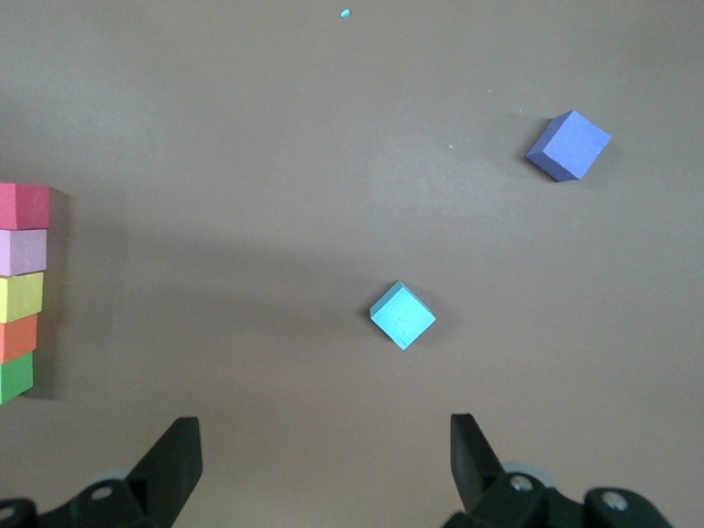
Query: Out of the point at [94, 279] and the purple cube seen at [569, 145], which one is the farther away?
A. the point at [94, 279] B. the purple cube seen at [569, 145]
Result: A
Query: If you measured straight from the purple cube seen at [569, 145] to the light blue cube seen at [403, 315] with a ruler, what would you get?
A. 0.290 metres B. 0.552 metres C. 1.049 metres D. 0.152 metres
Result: A
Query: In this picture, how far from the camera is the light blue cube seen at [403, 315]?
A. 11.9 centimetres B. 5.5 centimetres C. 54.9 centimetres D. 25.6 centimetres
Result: C
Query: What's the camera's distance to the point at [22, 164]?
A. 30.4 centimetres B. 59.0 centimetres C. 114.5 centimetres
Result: B
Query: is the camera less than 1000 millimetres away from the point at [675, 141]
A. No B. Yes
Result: B
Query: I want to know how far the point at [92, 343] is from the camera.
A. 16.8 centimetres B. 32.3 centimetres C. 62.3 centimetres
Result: C
